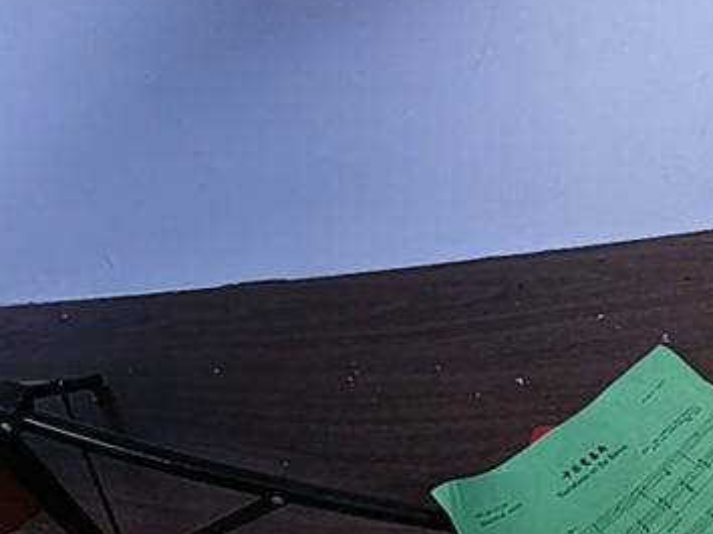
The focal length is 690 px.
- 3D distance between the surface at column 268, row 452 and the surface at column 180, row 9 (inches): 15.5
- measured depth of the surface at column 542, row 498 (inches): 14.6
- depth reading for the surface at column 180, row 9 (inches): 22.8
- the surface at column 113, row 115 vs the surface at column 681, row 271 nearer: surface at column 681, row 271
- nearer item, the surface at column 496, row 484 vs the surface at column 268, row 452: surface at column 496, row 484
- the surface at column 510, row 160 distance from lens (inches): 22.5
